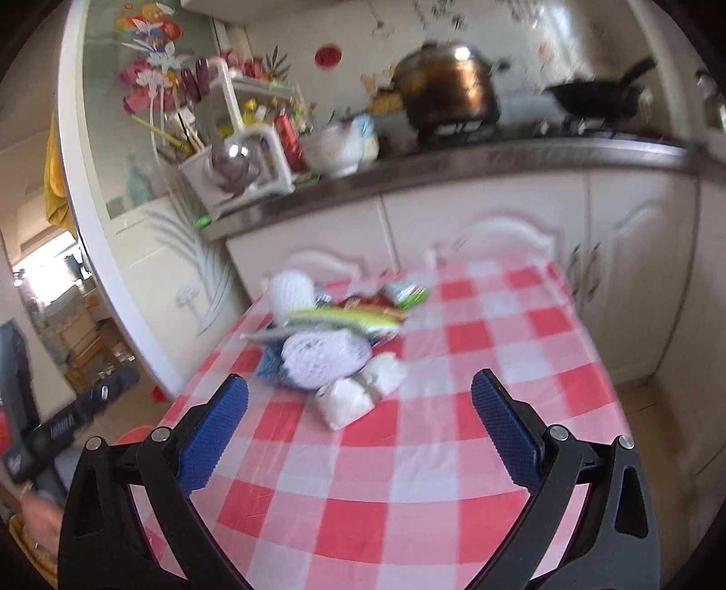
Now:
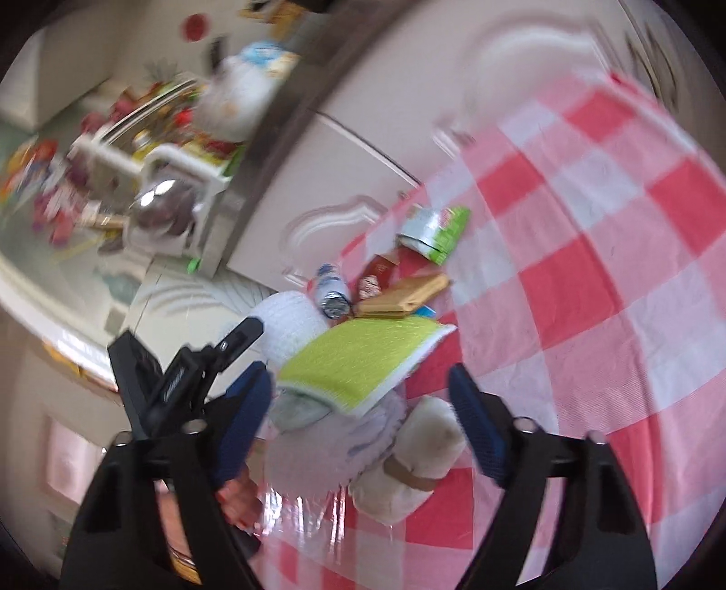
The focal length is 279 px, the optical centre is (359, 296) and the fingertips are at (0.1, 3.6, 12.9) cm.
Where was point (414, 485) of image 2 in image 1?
[370, 394]
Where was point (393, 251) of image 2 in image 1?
[374, 295]
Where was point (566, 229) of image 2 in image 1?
[475, 316]
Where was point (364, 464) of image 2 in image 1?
[338, 375]
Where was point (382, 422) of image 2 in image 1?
[356, 358]
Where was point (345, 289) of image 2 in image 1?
[331, 300]
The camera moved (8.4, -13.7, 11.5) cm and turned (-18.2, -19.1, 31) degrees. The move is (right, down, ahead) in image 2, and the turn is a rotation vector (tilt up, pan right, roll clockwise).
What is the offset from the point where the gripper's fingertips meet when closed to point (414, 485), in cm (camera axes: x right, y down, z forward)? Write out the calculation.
Match in image 1: (370, 394)
Lens distortion: too large to triangulate
Estimated depth ≈ 13.3 cm
Right of the camera ≈ 3.2 cm
Down from the camera ≈ 11.0 cm
From the fingertips = (right, down, depth) - fingertips = (3.2, 11.0, 13.3) - (0.1, 3.6, 12.9) = (3.1, 7.4, 0.4) cm
Between the fingers? no
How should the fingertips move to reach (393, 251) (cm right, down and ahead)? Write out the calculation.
Match in image 1: (374, 295)
Lens distortion: small
Without the rotation = (374, 295) rotated by (18.2, 19.1, -31) degrees = (443, 167)
Parallax in y = 167 - 251 = -84 px
Pixels from centre = 167 - 296 = -129 px
Depth = (focal length × move down - pixels from centre × move ahead) / parallax = (279 × (-13.7) - (-129) × 11.5) / (-84) = (-3822.3 - (-1483.5)) / (-84) = -2338.8 / (-84) = 27.8 cm
Right of the camera = (x - centre x) × depth / focal length = (393 - 359) × 27.8 / 279 = 3.4 cm
Down from the camera = (y - centre y) × depth / focal length = (251 - 296) × 27.8 / 279 = -4.5 cm
From the fingertips = (right, down, depth) - fingertips = (3.4, -4.5, 27.8) - (0.1, 3.6, 12.9) = (3.3, -8.1, 14.9) cm
Between the fingers? no
